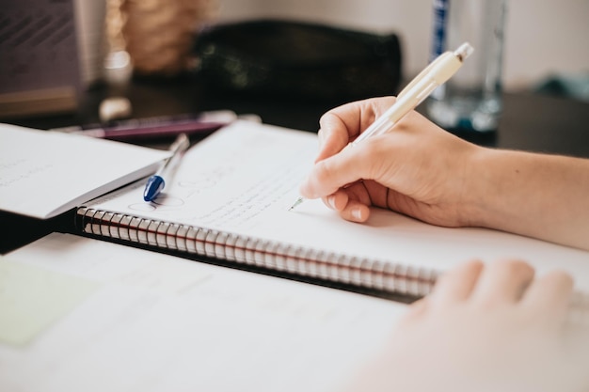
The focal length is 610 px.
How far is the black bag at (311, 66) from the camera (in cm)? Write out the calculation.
Opposite edges: (194, 49), (401, 71)
Actual span: about 32.5 cm
Span in pixels = sqrt((401 - 194)^2 + (71 - 49)^2) = 208 px
Depth = focal length * actual span / span in pixels = 610 * 32.5 / 208 = 95.3 cm
